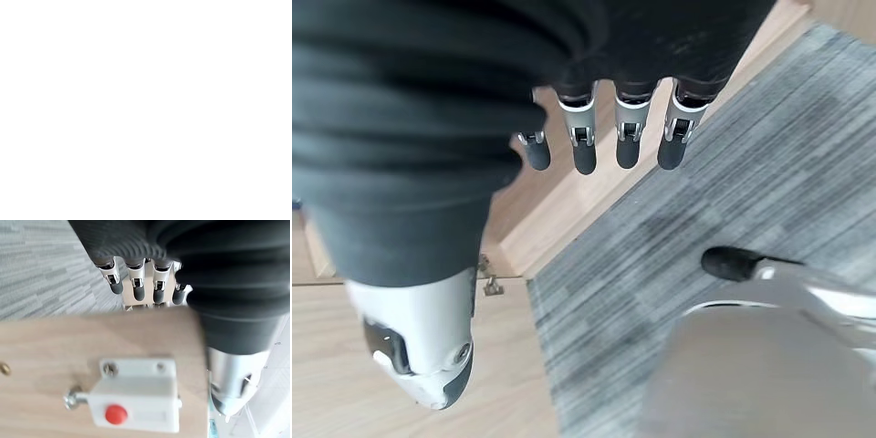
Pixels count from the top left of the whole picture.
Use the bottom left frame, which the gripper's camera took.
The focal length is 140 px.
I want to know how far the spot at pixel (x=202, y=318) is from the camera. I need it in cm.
Close to 6.9 cm.
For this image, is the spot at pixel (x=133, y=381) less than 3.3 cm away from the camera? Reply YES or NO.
NO
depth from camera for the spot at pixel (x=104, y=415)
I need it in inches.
Estimated at 3.0 in.
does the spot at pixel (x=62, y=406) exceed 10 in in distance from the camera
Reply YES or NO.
NO
